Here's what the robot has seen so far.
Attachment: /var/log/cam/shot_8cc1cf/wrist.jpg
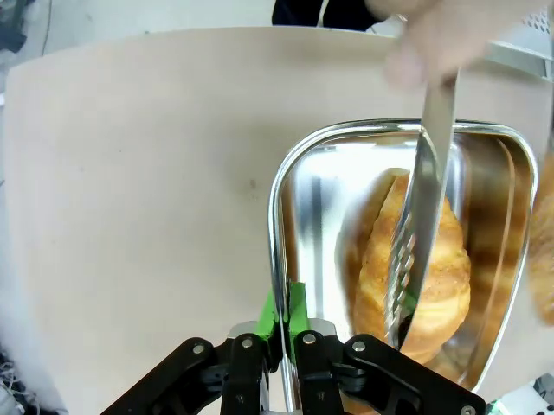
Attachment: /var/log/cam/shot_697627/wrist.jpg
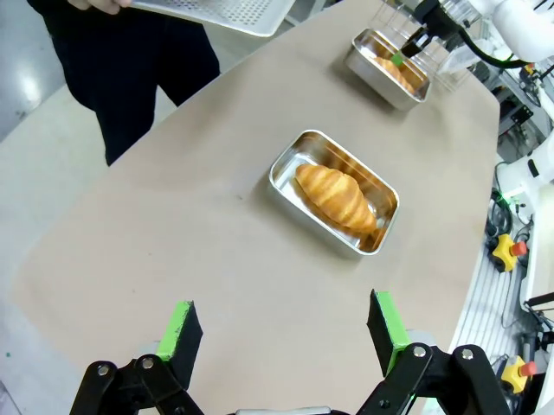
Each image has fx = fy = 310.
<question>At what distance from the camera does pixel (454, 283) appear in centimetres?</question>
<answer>49.7 centimetres</answer>
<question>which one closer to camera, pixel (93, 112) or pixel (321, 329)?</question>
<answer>pixel (321, 329)</answer>
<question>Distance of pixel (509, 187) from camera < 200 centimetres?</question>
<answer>yes</answer>
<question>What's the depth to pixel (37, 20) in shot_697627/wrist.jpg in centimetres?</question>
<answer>143.9 centimetres</answer>
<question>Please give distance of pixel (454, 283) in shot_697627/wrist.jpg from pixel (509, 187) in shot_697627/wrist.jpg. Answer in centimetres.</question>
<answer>54.7 centimetres</answer>
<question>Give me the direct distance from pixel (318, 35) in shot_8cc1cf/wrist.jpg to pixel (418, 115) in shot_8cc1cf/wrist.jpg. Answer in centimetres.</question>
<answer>14.5 centimetres</answer>
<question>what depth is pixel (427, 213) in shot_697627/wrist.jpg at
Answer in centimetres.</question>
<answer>53.4 centimetres</answer>
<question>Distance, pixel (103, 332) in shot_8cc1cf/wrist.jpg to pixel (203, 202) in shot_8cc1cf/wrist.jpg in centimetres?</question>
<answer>21.1 centimetres</answer>
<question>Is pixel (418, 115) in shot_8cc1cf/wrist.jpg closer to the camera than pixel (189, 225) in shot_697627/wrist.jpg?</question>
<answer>yes</answer>
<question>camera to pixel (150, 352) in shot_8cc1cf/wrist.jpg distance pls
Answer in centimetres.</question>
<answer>33.8 centimetres</answer>
